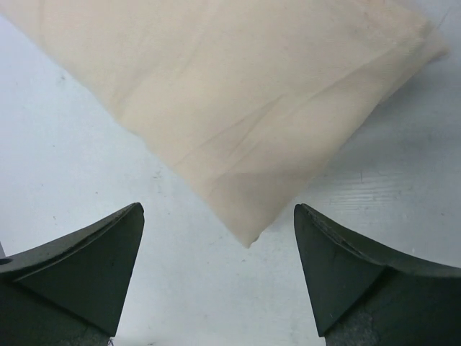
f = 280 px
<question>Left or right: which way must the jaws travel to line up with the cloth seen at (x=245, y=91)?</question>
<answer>Right</answer>
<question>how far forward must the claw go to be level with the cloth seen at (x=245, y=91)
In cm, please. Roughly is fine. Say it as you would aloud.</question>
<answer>Ten centimetres</answer>
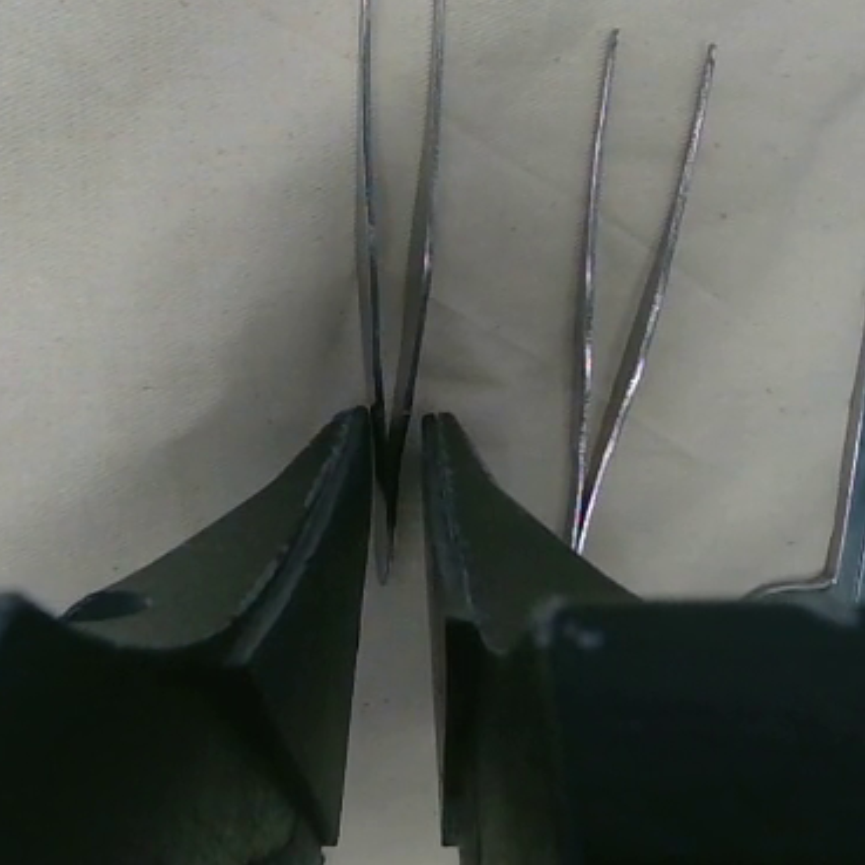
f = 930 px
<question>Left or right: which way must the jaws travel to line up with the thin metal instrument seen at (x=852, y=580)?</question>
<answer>Right</answer>
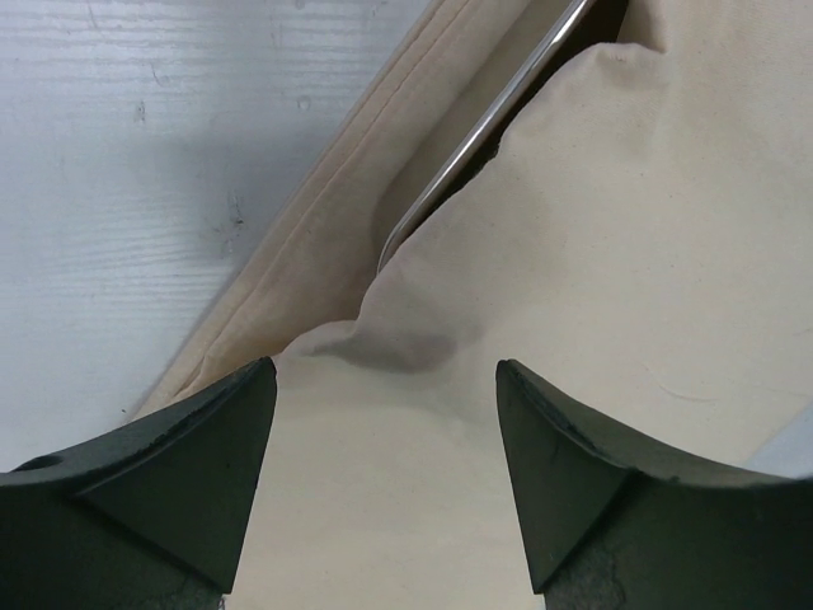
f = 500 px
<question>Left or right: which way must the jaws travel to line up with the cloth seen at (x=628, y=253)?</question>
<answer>Right</answer>
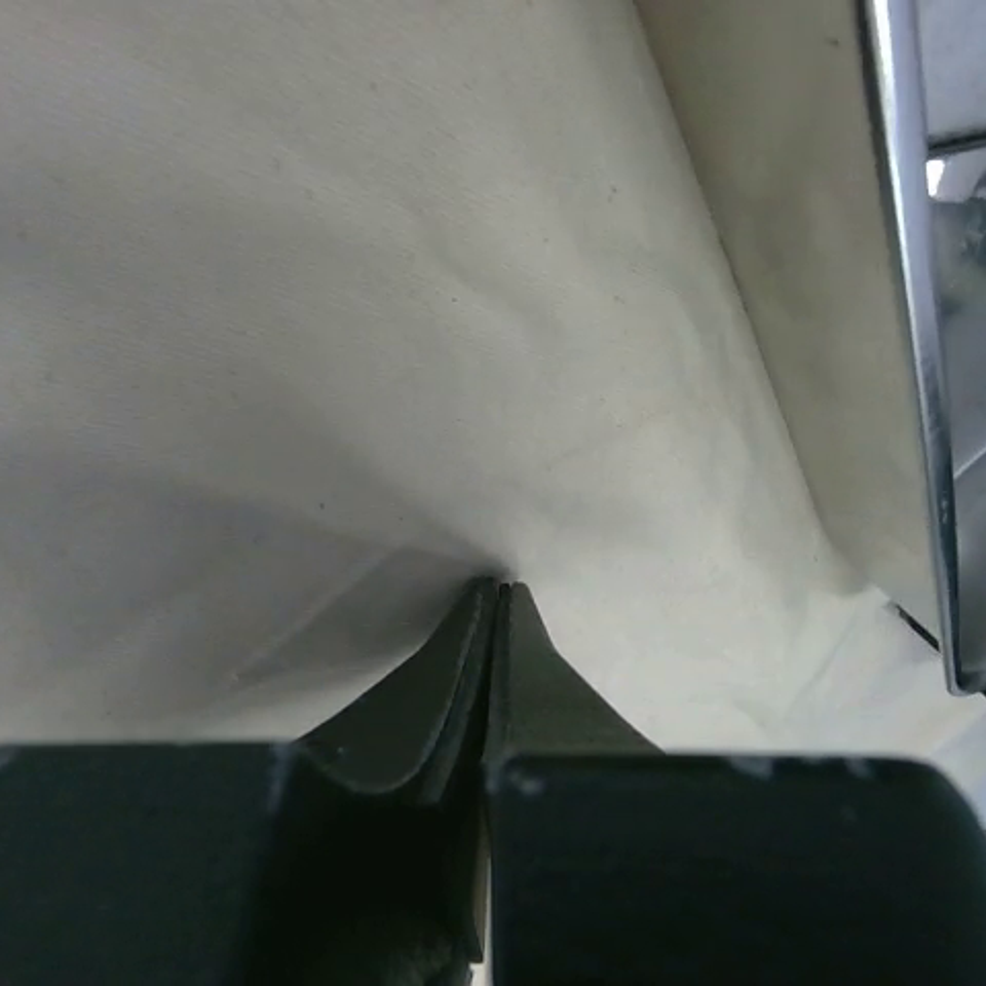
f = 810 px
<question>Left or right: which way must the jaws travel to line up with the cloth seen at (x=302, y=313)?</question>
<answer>Left</answer>
